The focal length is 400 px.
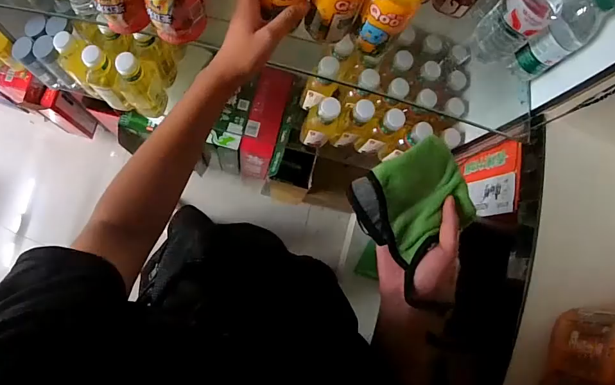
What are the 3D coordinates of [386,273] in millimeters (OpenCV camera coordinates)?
(94, 96, 455)

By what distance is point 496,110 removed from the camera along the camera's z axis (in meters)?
0.665

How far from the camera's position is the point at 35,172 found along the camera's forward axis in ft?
4.886

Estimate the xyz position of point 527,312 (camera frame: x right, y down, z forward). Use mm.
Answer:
(321, 181, 489)

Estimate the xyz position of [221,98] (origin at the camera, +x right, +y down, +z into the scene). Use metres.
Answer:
(-0.098, -0.106, 0.433)

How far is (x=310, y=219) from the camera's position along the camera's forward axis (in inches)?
66.11

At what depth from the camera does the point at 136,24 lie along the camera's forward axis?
0.453 m

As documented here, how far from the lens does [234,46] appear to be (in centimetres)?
41.4

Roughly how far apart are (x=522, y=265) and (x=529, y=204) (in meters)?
0.098

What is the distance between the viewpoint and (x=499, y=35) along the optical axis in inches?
18.48

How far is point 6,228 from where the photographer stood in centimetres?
141.7

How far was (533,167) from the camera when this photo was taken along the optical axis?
568 millimetres

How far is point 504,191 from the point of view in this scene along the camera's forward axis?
645 millimetres
